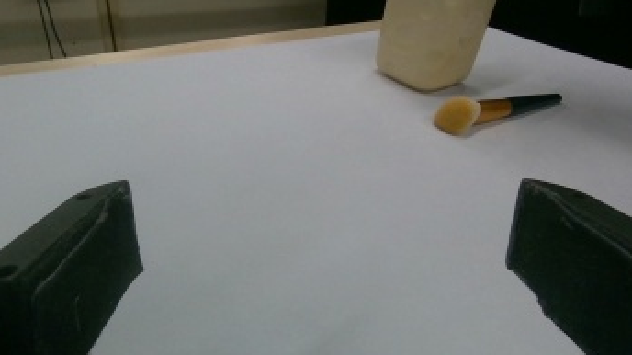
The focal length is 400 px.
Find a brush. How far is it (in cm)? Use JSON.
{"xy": [462, 113], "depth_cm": 32.8}
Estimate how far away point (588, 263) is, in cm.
7.1
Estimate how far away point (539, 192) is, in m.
0.08
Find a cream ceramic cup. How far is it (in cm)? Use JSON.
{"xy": [441, 0], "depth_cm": 35.0}
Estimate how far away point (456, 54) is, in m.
0.38
